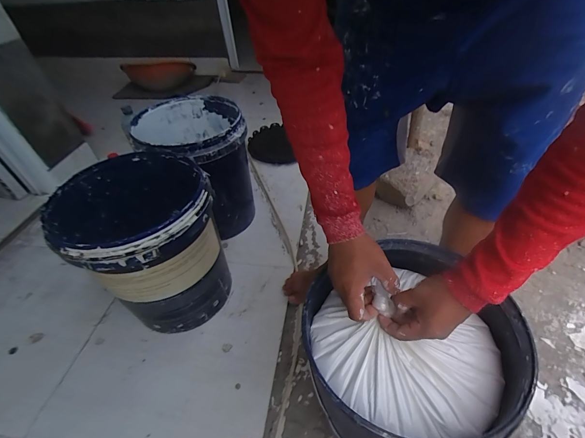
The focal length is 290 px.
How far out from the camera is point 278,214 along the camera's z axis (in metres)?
1.062

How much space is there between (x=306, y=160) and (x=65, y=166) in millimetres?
1256

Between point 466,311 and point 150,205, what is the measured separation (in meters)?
0.738

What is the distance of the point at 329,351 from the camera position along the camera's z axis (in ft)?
1.379

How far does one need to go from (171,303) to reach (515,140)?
727 mm

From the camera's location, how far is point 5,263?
3.139 ft

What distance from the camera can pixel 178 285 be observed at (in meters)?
0.642

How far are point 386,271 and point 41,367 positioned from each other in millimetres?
836

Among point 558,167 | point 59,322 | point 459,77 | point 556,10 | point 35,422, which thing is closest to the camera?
point 558,167

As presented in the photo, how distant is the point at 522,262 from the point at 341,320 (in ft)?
0.808

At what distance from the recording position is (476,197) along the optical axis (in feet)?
1.764

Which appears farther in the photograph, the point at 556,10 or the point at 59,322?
the point at 59,322

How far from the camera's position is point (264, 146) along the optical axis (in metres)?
1.395

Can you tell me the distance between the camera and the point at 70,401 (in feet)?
2.182

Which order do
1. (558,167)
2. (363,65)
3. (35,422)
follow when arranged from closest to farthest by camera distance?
(558,167), (363,65), (35,422)

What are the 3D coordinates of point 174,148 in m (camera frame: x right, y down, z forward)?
(-0.280, -0.169, 0.732)

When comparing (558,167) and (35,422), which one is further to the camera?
(35,422)

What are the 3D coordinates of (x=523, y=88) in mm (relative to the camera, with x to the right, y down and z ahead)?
(324, -182, 402)

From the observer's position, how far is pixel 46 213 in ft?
1.884

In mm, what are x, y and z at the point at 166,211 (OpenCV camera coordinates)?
(-335, -20, 811)

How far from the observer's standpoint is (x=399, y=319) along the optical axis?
1.288 feet

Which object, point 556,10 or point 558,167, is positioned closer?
point 558,167

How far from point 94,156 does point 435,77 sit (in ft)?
4.883
